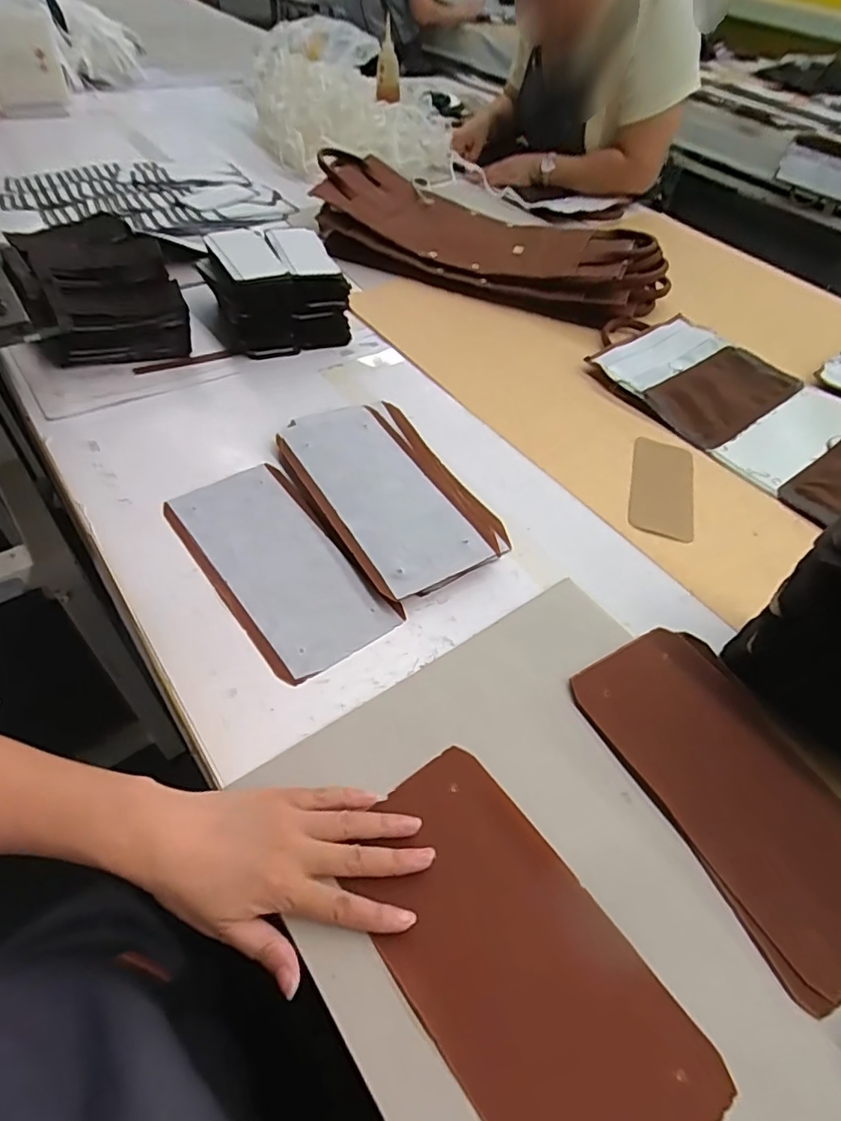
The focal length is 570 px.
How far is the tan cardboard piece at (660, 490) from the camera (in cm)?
67.3
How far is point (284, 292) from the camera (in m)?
0.739
